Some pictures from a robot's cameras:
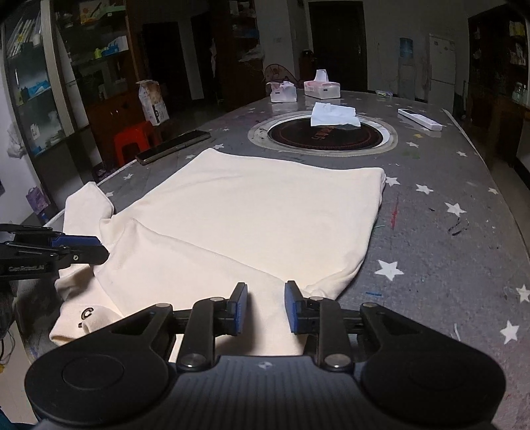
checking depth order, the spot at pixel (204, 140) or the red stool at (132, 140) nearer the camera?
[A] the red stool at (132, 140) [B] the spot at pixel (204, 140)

[B] the spot at pixel (204, 140)

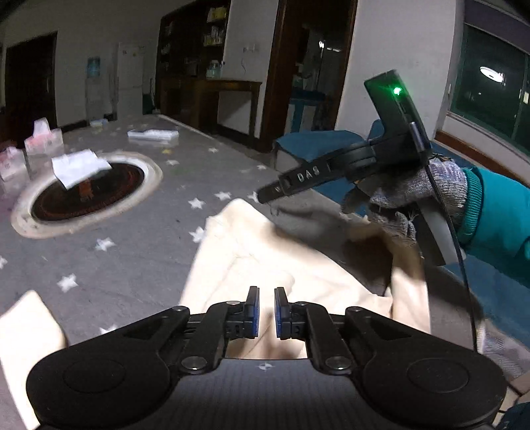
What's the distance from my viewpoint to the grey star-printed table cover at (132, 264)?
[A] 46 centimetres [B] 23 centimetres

[B] 23 centimetres

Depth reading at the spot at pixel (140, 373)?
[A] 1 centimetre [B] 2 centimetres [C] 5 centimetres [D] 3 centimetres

[C] 5 centimetres

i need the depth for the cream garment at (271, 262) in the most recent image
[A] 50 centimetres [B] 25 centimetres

[B] 25 centimetres

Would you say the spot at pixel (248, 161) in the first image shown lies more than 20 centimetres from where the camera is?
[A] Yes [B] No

[A] Yes

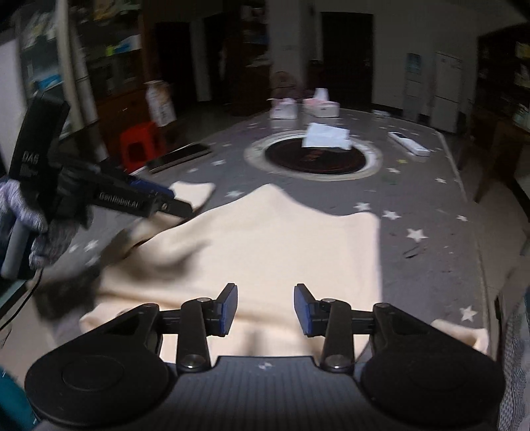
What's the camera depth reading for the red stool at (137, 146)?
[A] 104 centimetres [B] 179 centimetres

[B] 179 centimetres

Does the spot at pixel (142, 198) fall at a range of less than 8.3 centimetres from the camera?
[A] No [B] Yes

[A] No

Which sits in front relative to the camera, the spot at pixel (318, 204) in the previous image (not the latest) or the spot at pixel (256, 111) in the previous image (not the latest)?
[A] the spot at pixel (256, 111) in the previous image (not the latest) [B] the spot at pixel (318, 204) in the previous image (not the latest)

[B] the spot at pixel (318, 204) in the previous image (not the latest)

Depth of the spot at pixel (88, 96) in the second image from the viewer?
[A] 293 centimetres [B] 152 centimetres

[A] 293 centimetres

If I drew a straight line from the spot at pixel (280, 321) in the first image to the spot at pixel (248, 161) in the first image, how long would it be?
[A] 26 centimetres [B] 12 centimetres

[A] 26 centimetres

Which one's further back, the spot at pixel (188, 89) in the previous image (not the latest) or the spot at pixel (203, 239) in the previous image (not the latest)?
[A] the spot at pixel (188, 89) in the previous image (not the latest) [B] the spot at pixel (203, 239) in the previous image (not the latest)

[A] the spot at pixel (188, 89) in the previous image (not the latest)

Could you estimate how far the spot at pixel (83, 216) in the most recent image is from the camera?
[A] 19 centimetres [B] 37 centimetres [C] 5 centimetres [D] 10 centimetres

[A] 19 centimetres

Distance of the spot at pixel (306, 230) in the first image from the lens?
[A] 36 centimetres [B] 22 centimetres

[B] 22 centimetres

